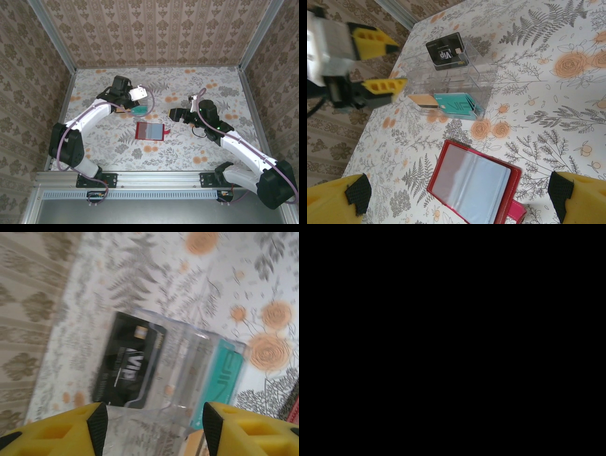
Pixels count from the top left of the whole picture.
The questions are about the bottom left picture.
Sideways distance, fingertips to the black card near (128, 367)?
Measured sideways from the fingers, the position of the black card near (128, 367) is 0.9in to the left.
How far is the teal card near (224, 381) from my fingertips?
The gap between the jaw tips and the teal card near (224, 381) is about 4.8in.
From the fingertips, how far forward (along the gripper axis) is the black card near (128, 367)?
Looking down the gripper's axis, the fingertips are behind the black card near (128, 367) by 3.0in.
